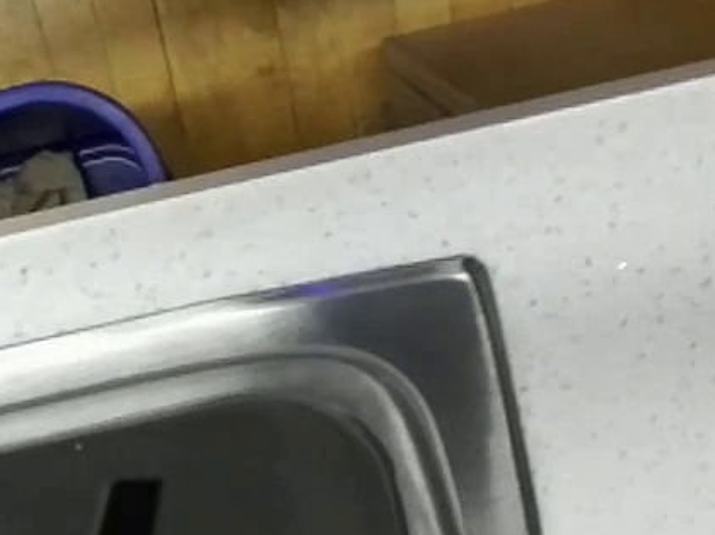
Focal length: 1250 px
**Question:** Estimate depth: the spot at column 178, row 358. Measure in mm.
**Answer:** 449 millimetres.

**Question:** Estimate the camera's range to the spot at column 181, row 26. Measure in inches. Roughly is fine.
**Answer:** 50 inches.

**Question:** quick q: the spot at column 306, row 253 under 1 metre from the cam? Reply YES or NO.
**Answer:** YES.

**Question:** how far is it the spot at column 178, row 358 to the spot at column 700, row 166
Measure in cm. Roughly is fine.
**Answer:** 20 centimetres.

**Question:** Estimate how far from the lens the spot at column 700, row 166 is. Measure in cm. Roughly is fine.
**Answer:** 45 centimetres.

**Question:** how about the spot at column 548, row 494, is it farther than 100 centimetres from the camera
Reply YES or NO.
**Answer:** NO.

